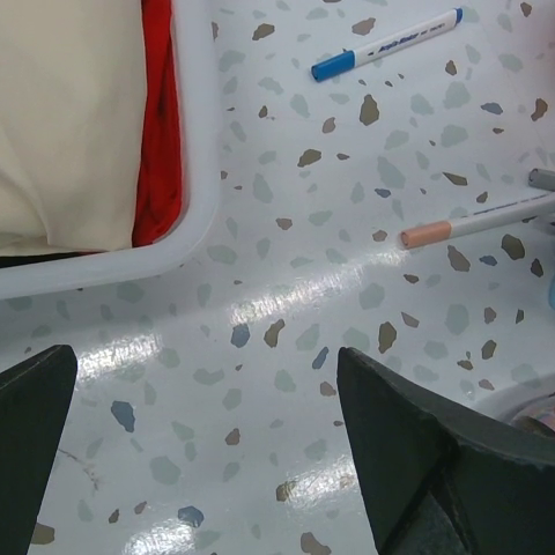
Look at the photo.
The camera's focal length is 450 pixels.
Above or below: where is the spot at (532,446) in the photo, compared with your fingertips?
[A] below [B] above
A

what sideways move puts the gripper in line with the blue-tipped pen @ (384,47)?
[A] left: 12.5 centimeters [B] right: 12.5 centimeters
B

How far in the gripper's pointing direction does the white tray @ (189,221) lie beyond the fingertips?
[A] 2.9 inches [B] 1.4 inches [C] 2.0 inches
A

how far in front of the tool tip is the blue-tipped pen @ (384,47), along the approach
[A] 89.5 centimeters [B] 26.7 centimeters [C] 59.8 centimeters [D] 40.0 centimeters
B

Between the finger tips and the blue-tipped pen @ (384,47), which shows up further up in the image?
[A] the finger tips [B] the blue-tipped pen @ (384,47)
B

